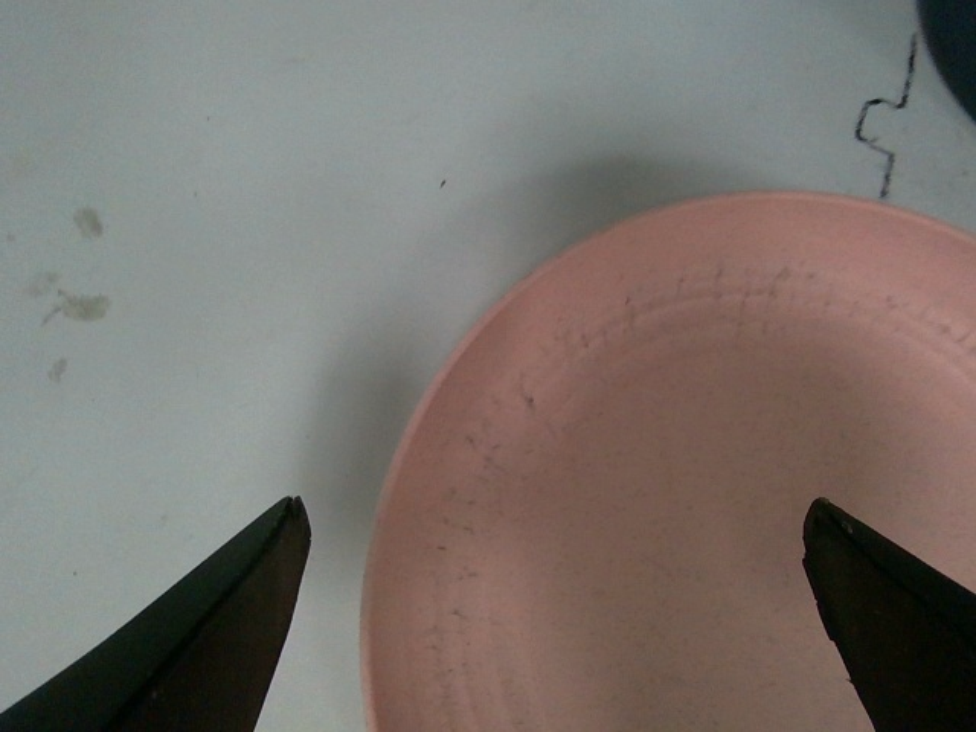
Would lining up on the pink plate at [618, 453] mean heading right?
Yes.
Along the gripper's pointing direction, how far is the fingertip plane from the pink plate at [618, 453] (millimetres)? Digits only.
67
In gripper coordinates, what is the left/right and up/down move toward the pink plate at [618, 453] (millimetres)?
30 to the right, then 41 down
